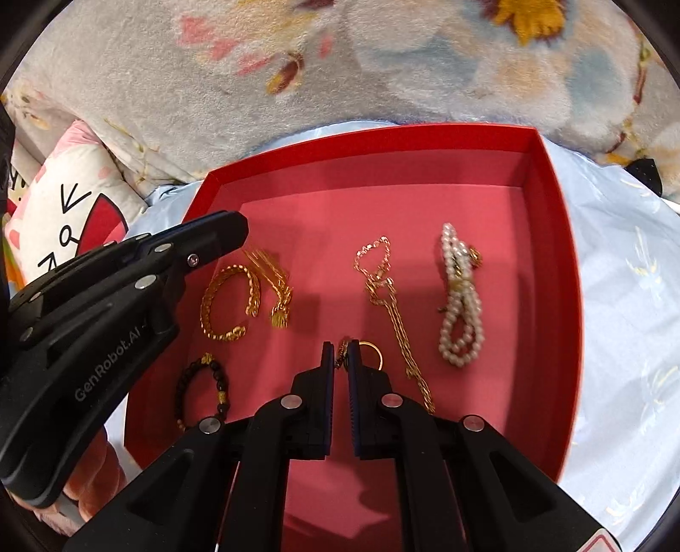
Question: Point (380,393) vs point (505,91): is the first one nearer the camera? Answer in JSON.
Answer: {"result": true}

Question: Let me check the distance from point (320,123) to point (353,162). Use millimetres. Answer in JSON.
Answer: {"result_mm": 110}

Question: Is it the case that point (320,123) is closer to the camera than point (353,162)? Answer in JSON.
Answer: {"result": false}

Question: Please compute the straight-line distance between point (380,393) and point (219,345). Use millimetres. Answer in JSON.
Answer: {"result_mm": 141}

Question: What's the depth to point (197,92)? Use millimetres. Answer in JSON.
Answer: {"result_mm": 189}

Question: Let me know the depth of point (219,345). Use millimetres. Answer in JSON.
Answer: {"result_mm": 177}

Question: What's the distance to point (268,251) from the camera position? Use millimetres. Answer in JSON.
Answer: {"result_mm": 191}

